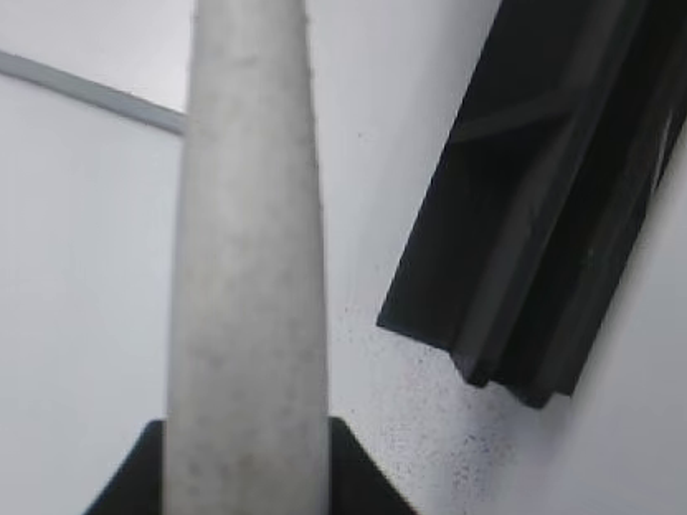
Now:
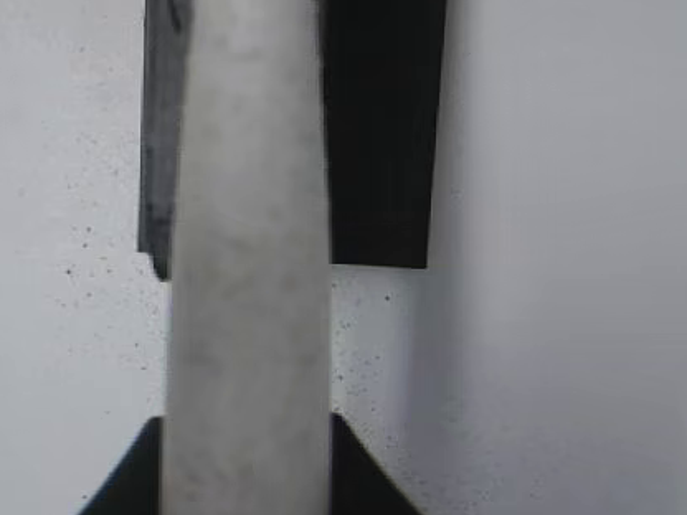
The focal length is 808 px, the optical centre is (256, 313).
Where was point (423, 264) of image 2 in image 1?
[571, 397]
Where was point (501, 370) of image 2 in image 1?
[604, 484]
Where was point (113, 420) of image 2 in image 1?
hidden
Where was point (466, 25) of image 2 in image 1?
[648, 246]
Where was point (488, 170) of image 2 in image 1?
[635, 347]
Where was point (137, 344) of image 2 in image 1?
[354, 389]
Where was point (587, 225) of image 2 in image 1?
out of view
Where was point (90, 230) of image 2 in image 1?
[346, 304]
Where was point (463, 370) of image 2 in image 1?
[577, 476]
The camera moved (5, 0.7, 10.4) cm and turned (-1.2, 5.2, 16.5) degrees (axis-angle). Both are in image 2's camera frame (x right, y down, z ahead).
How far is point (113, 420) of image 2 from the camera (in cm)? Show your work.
Same point in image 1: hidden, so can't triangulate
Estimated depth ~ 23.3 cm
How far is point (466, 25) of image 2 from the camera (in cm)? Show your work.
Same point in image 1: (648, 246)
Lens distortion: small
Corrected for the turn = (648, 246) rotated by (1.2, -5.2, -16.5) degrees = (527, 137)
Shift in y = 137 - 25 = 112 px
Pixels from centre = 137 - 313 = -176 px
Depth = (focal length * move down - pixels from centre * move ahead) / shift = (808 * 0.7 - (-176) * 10.4) / 112 = (565.6 - (-1830.4)) / 112 = 2396 / 112 = 21.4 cm
